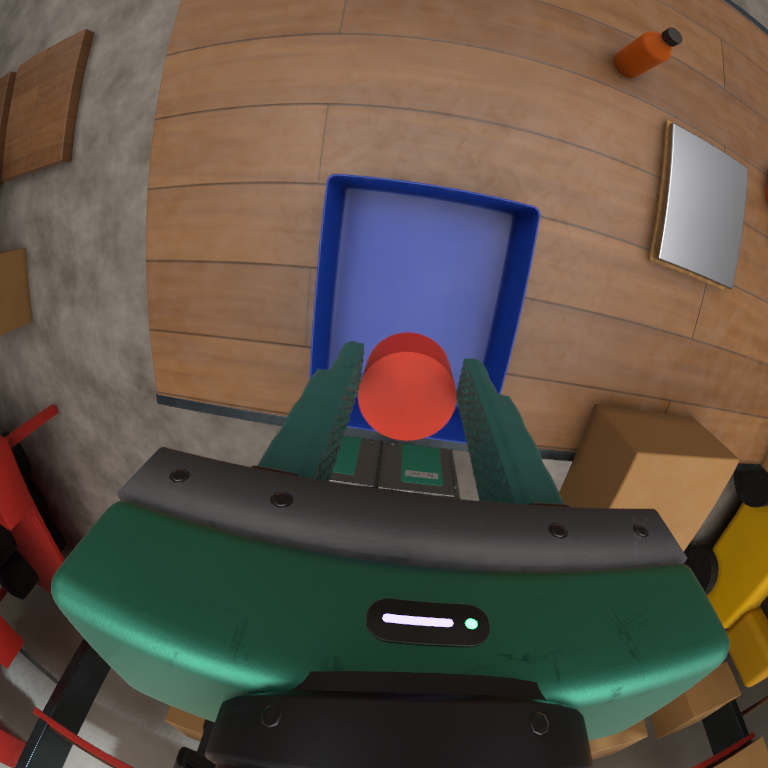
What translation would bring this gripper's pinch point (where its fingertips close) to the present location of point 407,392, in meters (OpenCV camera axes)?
(-0.002, 0.012, 0.002)

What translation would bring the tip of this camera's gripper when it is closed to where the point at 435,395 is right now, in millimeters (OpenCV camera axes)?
(14, 14, 2)

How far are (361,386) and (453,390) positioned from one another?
0.052 meters

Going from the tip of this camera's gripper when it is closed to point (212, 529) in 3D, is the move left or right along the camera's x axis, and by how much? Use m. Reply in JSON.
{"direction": "left", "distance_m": 0.047}

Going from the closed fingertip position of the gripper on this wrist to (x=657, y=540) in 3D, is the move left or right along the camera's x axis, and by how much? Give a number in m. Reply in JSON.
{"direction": "right", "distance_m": 0.049}

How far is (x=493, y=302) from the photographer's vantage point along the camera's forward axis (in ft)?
1.935

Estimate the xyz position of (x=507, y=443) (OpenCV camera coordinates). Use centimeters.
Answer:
(4.2, 2.0, 12.2)

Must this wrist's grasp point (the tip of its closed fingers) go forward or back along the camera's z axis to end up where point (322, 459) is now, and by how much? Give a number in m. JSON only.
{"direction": "back", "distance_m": 0.099}

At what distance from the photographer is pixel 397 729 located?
0.091 ft

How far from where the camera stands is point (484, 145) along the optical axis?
491 millimetres

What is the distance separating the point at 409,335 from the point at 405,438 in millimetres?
63

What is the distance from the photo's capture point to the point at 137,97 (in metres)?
1.061

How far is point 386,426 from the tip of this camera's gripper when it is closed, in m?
0.037

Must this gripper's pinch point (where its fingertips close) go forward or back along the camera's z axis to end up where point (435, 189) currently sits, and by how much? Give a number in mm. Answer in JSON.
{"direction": "forward", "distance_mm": 236}

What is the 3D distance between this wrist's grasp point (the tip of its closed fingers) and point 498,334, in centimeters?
40.7

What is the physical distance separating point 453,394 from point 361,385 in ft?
0.170

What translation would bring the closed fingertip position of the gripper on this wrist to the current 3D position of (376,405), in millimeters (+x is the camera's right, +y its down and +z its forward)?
(-20, 20, 7)

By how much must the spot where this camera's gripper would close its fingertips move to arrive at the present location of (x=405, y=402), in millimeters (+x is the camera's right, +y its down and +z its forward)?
(-3, 18, 5)

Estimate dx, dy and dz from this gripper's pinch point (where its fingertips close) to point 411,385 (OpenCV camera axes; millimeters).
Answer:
(0, 8, 0)

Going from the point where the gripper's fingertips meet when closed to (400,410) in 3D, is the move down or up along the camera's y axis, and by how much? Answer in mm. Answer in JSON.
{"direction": "down", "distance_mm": 23}
